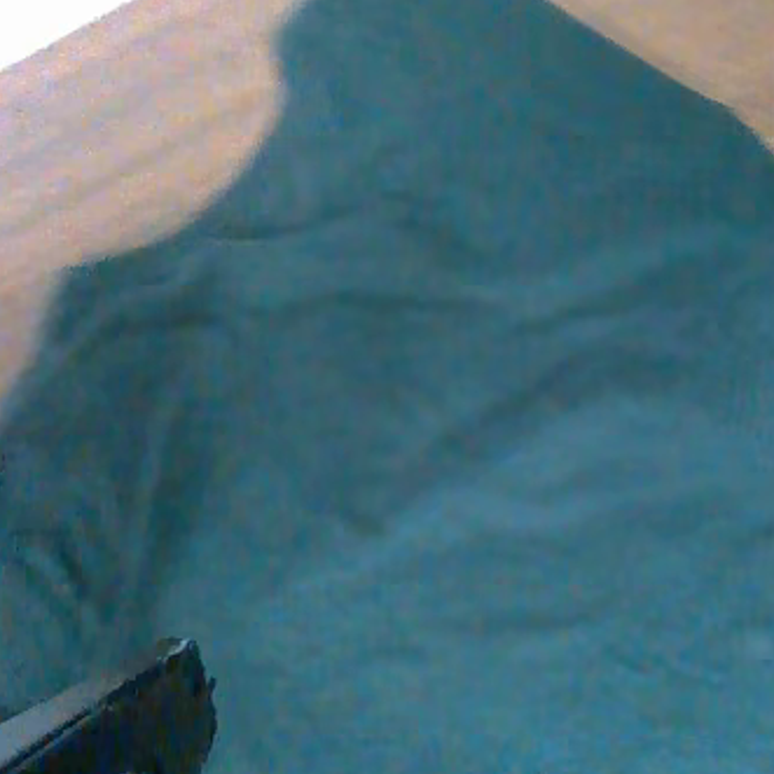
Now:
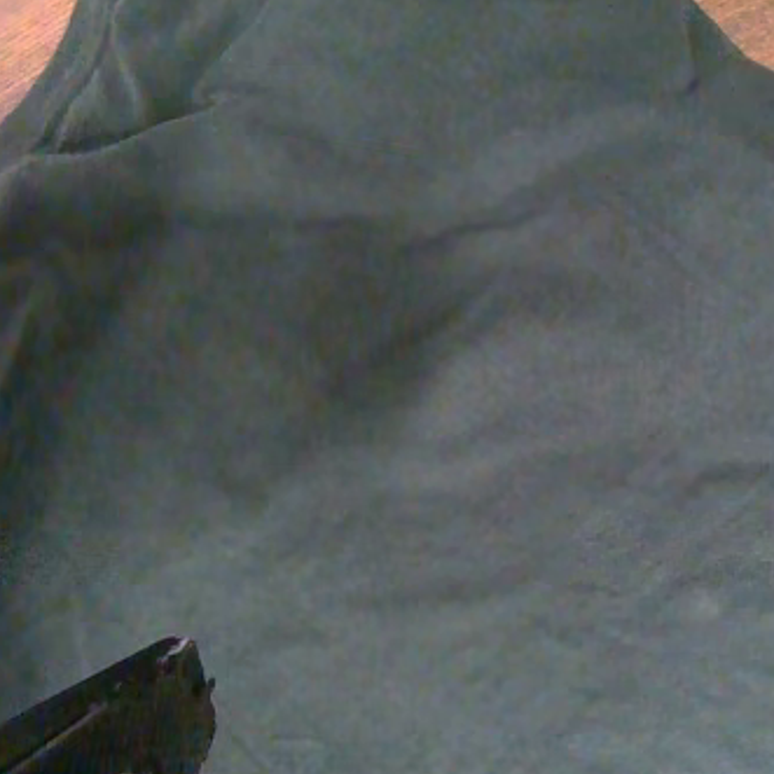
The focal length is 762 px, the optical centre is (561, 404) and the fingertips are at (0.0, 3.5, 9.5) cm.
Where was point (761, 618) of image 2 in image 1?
out of view
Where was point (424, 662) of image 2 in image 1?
[508, 682]
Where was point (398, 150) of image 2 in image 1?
[519, 250]
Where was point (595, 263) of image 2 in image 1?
[678, 346]
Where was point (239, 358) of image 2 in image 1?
[369, 411]
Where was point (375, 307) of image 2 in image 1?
[489, 374]
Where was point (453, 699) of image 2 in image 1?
[532, 717]
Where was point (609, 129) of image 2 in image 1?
[694, 241]
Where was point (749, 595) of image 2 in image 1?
out of view
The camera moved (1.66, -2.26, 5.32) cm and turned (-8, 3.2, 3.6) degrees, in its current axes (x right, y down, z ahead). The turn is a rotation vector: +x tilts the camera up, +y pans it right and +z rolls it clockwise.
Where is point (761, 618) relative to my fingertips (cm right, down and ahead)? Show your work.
Same point in image 1: out of view, so can't triangulate
Depth ≈ 26.3 cm
Right of the camera = (x - centre x) × depth / focal length = (761 - 561) × 26.3 / 762 = 6.9 cm
Down from the camera = (y - centre y) × depth / focal length = (618 - 404) × 26.3 / 762 = 7.4 cm
From the fingertips = (right, down, depth) - fingertips = (6.9, 7.4, 26.3) - (0.0, 3.5, 9.5) = (6.9, 3.9, 16.8) cm
Between the fingers? no
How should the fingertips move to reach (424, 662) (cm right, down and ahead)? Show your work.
Same point in image 1: (508, 682)
Lens distortion: small
Without the rotation = (508, 682) rotated by (8, -3.2, -3.6) degrees = (482, 572)
Parallax in y = 572 - 662 = -90 px
Pixels from centre = 572 - 404 = 168 px
Depth = (focal length × move down - pixels from centre × move ahead) / parallax = (762 × (-2.26) - 168 × 5.32) / (-90) = (-1722.12 - 893.76) / (-90) = -2615.88 / (-90) = 29.1 cm
Right of the camera = (x - centre x) × depth / focal length = (424 - 561) × 29.1 / 762 = -5.2 cm
Down from the camera = (y - centre y) × depth / focal length = (662 - 404) × 29.1 / 762 = 9.9 cm
From the fingertips = (right, down, depth) - fingertips = (-5.2, 9.9, 29.1) - (0.0, 3.5, 9.5) = (-5.2, 6.4, 19.6) cm
Between the fingers? no
